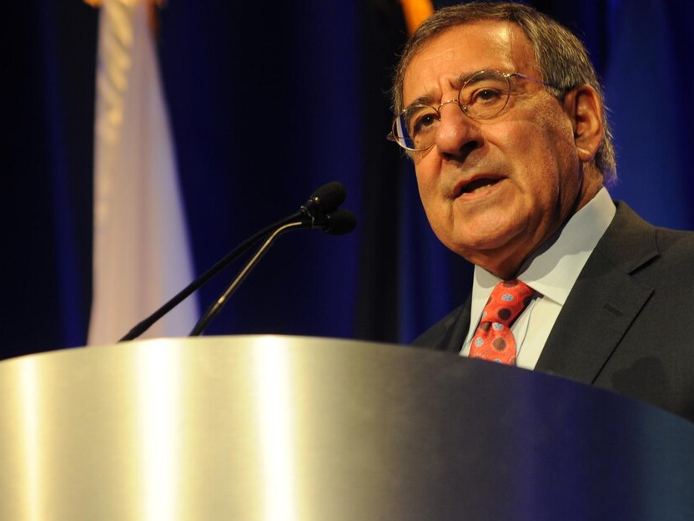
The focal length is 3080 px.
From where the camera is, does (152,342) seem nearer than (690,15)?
Yes

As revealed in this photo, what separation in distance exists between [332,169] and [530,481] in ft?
20.6

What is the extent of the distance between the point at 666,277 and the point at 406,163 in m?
4.01

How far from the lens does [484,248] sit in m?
4.24

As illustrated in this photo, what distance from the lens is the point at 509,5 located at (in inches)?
183

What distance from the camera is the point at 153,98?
7867 millimetres

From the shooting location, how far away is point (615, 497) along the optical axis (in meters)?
1.92

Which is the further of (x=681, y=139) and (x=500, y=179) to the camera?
(x=681, y=139)

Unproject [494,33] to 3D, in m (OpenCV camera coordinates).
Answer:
(0.21, -0.33, 4.48)

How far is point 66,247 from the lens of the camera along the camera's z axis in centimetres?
807

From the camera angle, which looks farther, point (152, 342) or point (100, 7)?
point (100, 7)

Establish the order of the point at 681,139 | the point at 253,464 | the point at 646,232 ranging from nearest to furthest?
1. the point at 253,464
2. the point at 646,232
3. the point at 681,139

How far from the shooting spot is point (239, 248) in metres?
3.31

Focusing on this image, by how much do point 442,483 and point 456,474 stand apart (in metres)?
0.01

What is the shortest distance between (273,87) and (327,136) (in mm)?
322

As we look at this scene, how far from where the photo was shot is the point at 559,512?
1.88m

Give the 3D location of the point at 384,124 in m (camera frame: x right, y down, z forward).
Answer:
(0.10, -0.34, 7.74)

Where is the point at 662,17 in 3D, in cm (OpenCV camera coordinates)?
(76, -59, 742)

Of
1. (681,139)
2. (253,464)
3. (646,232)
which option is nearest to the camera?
(253,464)

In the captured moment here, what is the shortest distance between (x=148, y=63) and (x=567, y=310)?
4.42 meters

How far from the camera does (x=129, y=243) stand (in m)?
7.62

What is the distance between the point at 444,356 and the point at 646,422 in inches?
6.6

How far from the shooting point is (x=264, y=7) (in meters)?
8.57
